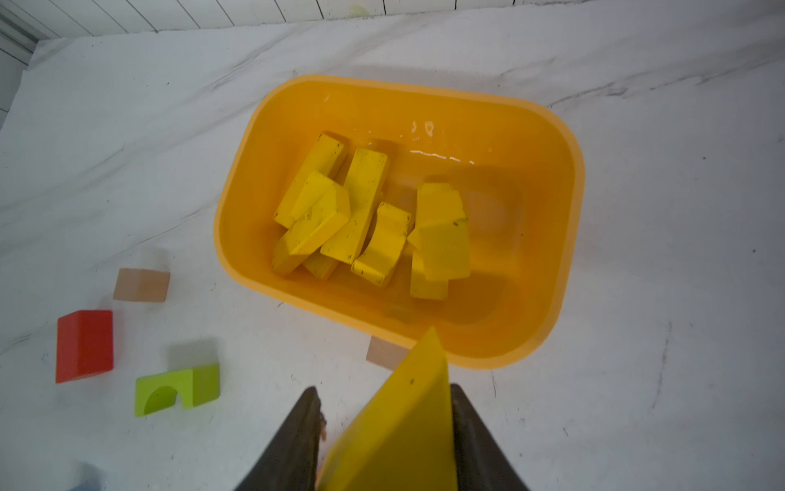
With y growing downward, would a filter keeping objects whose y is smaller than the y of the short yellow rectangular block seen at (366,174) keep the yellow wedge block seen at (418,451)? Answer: no
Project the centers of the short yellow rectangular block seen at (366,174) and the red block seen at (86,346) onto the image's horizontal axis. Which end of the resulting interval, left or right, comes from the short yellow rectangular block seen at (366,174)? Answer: right
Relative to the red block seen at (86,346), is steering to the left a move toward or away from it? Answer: toward
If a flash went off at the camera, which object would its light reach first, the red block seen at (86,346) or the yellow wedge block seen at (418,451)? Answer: the yellow wedge block
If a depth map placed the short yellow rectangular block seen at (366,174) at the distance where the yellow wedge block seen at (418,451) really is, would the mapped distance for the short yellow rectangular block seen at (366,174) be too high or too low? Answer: too low
